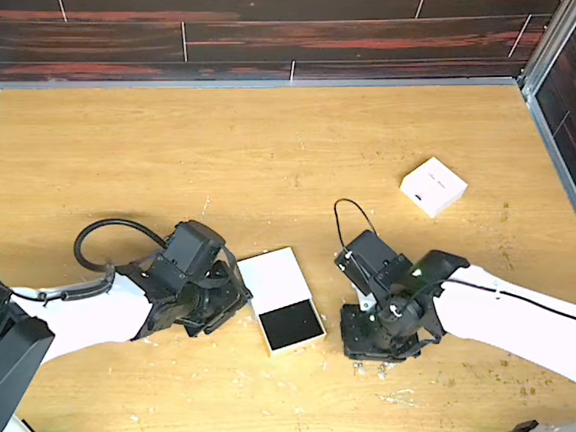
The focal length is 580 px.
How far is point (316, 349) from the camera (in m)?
0.88
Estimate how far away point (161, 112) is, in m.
1.18
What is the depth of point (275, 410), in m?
0.83
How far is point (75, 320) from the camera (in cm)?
53.2
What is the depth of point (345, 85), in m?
1.23
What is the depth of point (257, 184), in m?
1.07
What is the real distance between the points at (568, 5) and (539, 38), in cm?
10.3
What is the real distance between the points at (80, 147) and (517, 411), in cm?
85.2
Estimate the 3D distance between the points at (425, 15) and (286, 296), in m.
0.59
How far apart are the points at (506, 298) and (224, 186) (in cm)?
57.9
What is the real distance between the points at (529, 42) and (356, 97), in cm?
36.1
